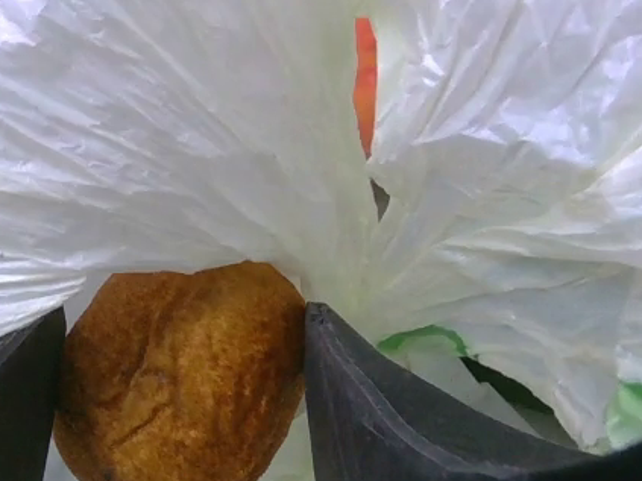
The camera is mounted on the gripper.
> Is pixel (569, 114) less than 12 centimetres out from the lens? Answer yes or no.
no
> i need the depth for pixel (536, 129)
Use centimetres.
Around 16.6 centimetres.
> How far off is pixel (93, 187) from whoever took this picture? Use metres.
The camera is 0.131 metres from pixel (93, 187).
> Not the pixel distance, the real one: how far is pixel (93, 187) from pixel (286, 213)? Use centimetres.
Around 4.3 centimetres, point to point.
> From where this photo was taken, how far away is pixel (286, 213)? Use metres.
The depth is 0.148 metres.
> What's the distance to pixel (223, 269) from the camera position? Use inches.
5.5 inches.
